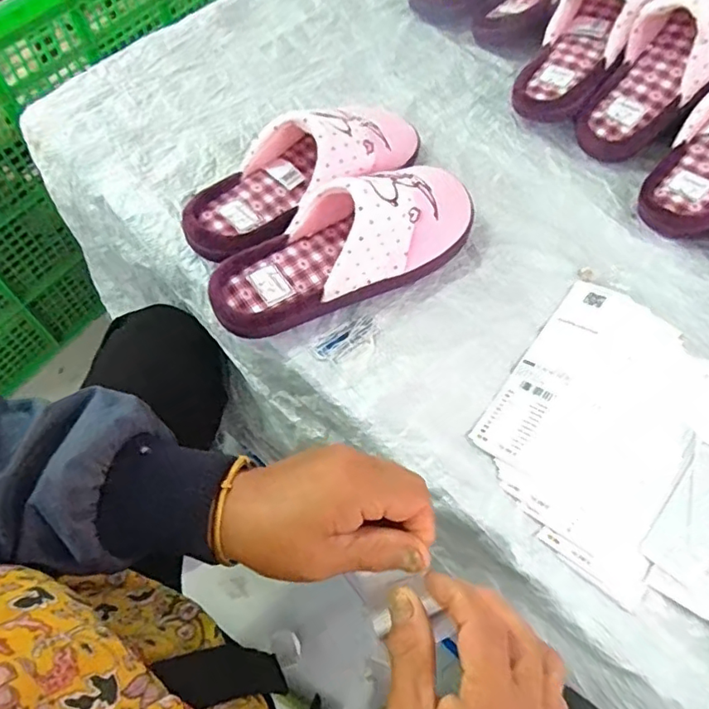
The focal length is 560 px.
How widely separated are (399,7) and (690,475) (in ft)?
1.98

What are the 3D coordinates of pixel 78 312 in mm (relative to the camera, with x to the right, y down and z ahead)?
(-503, -76, 1018)

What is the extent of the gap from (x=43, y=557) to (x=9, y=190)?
0.67 meters

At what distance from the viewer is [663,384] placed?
435 millimetres

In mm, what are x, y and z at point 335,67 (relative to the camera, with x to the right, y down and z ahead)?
(-21, -321, 625)

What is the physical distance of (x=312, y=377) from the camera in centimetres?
44.4

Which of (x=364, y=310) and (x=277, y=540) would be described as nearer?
(x=277, y=540)

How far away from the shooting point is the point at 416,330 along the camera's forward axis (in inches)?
18.21

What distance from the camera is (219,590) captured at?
2.784 ft

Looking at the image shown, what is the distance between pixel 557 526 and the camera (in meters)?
0.38

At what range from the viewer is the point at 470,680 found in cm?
26.3

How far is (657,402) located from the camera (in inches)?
16.80

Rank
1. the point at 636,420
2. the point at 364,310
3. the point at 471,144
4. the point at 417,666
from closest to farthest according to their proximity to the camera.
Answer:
the point at 417,666 → the point at 636,420 → the point at 364,310 → the point at 471,144

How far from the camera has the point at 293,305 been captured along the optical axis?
44.2 cm

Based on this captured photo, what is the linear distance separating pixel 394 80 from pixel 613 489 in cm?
48.3

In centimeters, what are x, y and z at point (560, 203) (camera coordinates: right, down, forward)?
(19.7, -14.5, 53.5)

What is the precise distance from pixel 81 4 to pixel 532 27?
0.58 meters

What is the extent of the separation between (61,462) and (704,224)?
541mm

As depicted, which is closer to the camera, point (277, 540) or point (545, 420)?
point (277, 540)

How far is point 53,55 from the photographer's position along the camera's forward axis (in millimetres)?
736

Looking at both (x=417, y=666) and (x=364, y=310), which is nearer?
(x=417, y=666)

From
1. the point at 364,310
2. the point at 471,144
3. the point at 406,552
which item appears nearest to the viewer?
the point at 406,552
